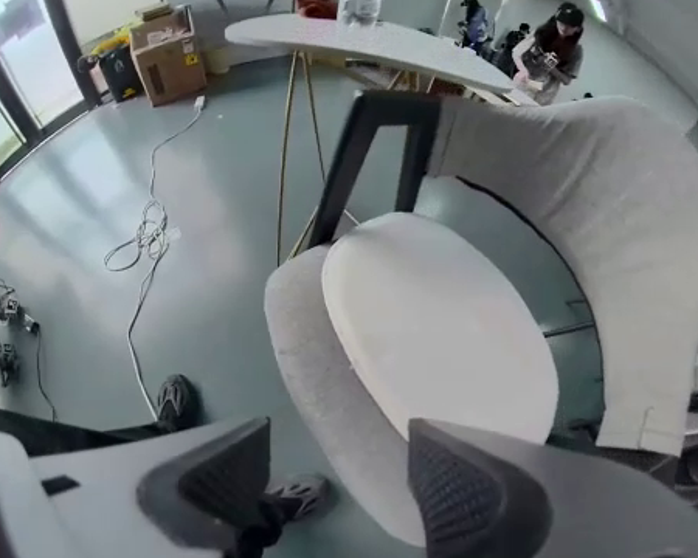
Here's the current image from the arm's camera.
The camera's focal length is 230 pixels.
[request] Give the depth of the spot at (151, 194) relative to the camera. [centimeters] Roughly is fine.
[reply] Around 91 cm.
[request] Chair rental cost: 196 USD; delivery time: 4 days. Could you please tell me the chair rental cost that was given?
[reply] The chair rental cost is 196 USD.
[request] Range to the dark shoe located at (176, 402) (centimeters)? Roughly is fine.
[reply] Depth: 49 cm.
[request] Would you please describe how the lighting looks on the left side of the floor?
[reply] Bright, with glossy reflections
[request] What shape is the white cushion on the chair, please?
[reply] A rounded oval
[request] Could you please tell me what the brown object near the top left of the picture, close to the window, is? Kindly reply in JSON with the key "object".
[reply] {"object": "cardboard box"}
